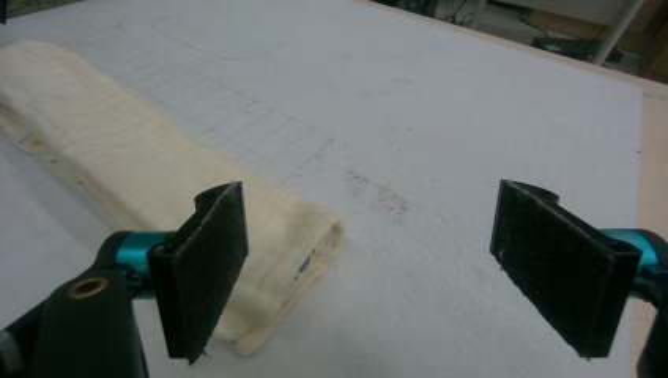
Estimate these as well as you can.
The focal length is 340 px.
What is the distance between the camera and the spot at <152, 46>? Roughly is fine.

About 0.34 m from the camera.

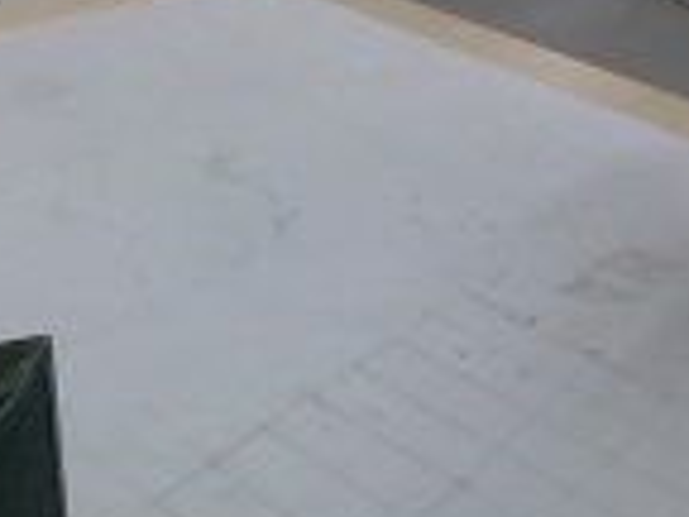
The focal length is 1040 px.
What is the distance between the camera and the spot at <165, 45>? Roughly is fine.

About 0.49 m from the camera.

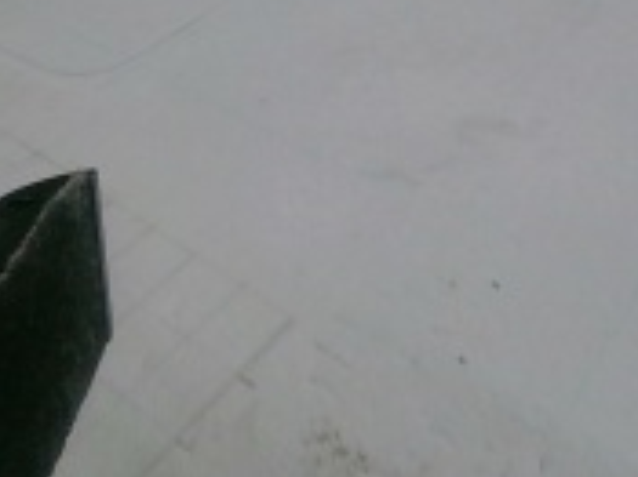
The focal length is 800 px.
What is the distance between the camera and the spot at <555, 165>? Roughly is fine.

About 0.27 m from the camera.

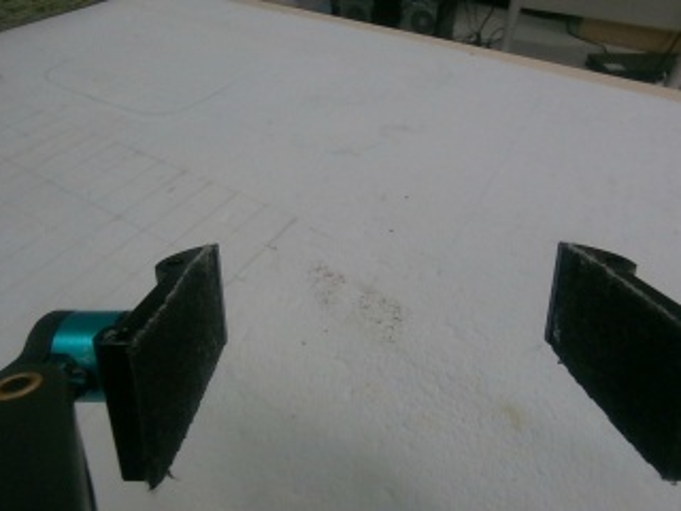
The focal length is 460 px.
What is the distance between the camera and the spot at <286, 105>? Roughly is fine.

About 0.33 m from the camera.

